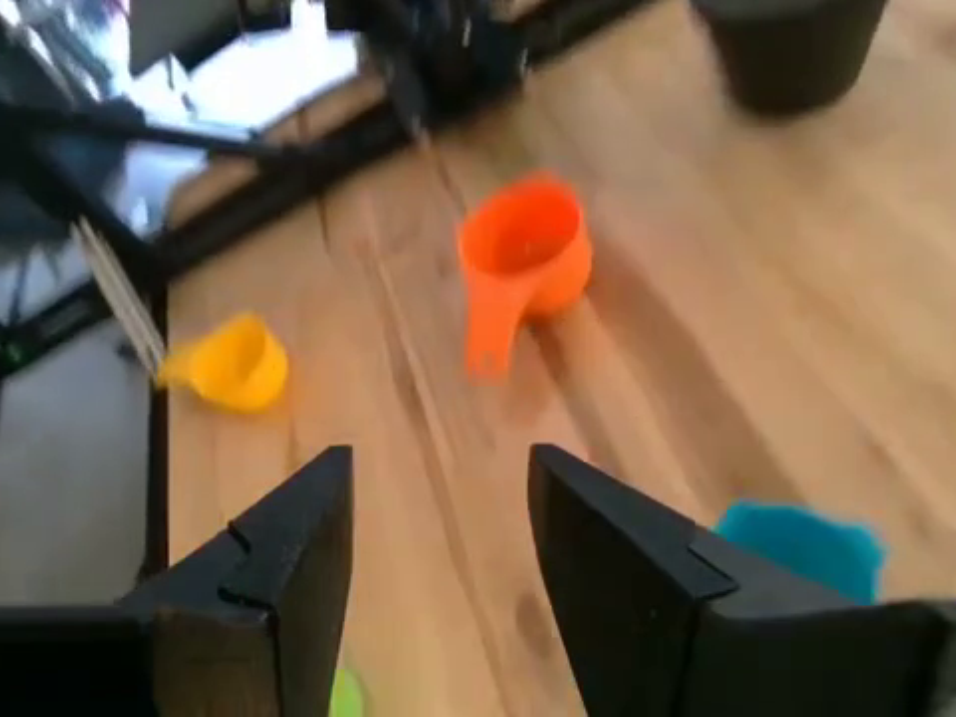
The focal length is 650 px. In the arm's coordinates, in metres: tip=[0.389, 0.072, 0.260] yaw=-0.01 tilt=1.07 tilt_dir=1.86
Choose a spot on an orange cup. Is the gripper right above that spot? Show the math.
Orange cup: pixel (524, 245)
Spot straight below the gripper: (680, 701)
Offset right in the image ≈ -0.030 m
Offset up in the image ≈ 0.285 m
Image right, in the arm's axes = (cos(yaw), sin(yaw)) = (cos(-0.01), sin(-0.01)) = (1.000, -0.010)
Image up, in the arm's axes = (-sin(yaw), cos(yaw)) = (0.010, 1.000)
Move = offset right × image right + offset up × image up = -0.030 × (1.000, -0.010) + 0.285 × (0.010, 1.000) = (-0.027, 0.285) m
New position = tip + move = (0.389, 0.072) + (-0.027, 0.285) = (0.362, 0.357) m
Length of the move = √((-0.027)² + 0.285²) = 0.286 m
Lined up (within 0.02 m)? 0.286 ≥ 0.02, so no
